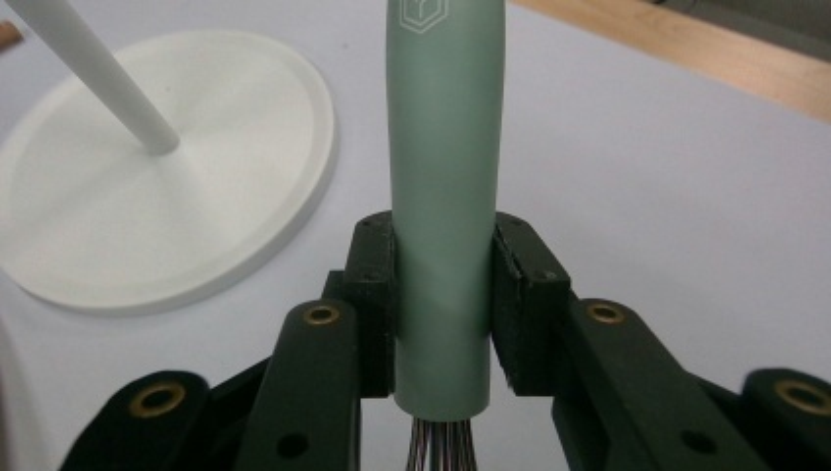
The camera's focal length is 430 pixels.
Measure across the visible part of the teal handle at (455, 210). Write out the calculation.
Physical size ≈ 2.1 cm
Edge pixels: (392, 210), (494, 210)
Size in pixels = 494 − 392 = 102 px
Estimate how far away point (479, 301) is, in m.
0.090
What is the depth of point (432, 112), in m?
0.080
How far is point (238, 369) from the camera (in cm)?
20.0
